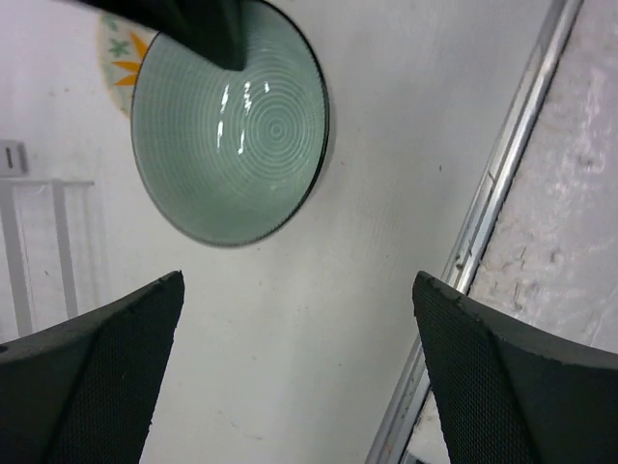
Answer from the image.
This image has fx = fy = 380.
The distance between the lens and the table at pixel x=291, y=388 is 39.8 centimetres.
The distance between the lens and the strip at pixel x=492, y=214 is 29.4 centimetres.
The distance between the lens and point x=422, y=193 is 31.5 centimetres.
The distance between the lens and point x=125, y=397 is 10.0 centimetres.
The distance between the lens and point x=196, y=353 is 44.2 centimetres.
